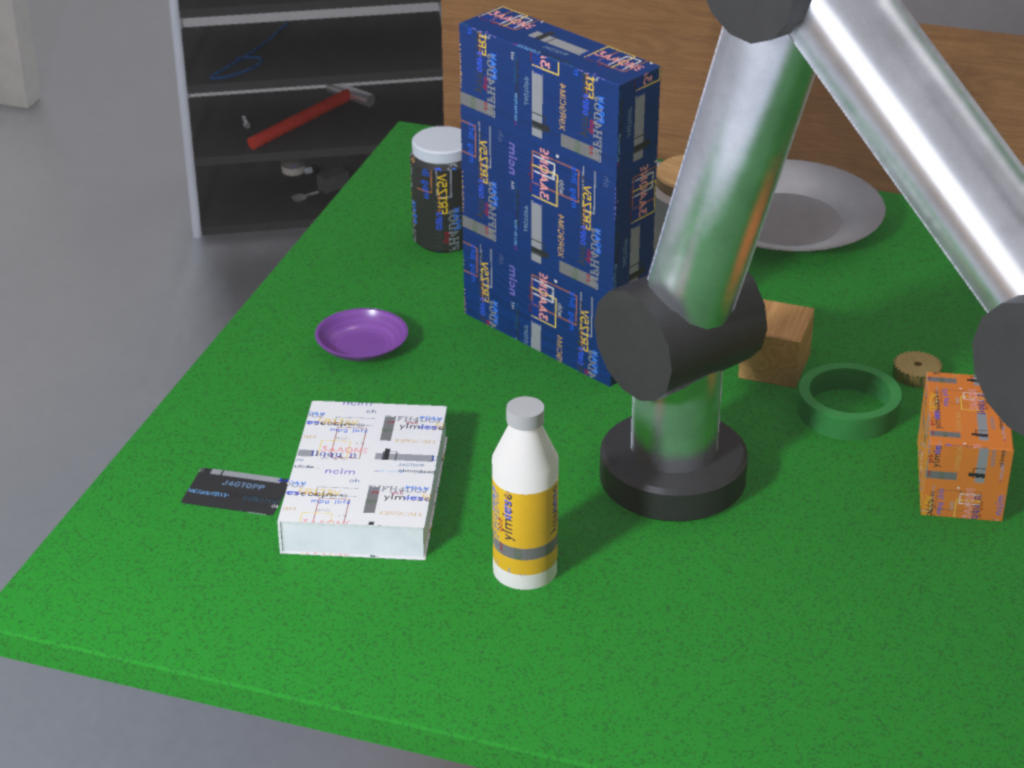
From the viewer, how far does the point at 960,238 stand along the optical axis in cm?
135.3

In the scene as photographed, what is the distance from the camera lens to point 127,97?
14.752 feet

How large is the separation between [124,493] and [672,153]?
100.0 cm

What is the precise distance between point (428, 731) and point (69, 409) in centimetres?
206.2

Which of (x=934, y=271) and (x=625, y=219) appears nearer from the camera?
(x=625, y=219)

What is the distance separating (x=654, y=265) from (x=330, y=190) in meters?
2.497

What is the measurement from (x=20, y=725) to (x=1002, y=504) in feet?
5.201

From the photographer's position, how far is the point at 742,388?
1.918 metres

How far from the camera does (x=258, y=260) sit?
12.741 feet

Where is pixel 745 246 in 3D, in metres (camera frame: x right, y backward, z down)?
(0.186, -1.598, -0.110)

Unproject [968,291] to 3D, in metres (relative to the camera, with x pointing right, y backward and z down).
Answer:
(0.471, -2.068, -0.095)

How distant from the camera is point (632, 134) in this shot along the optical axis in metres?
1.787

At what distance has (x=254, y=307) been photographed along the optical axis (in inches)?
80.49

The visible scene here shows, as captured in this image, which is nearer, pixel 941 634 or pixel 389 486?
pixel 941 634

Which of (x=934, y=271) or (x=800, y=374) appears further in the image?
(x=934, y=271)

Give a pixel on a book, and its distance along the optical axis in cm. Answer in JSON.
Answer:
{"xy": [364, 481], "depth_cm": 173.4}

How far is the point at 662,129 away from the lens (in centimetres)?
250.9

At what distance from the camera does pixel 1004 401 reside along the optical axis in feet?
4.432
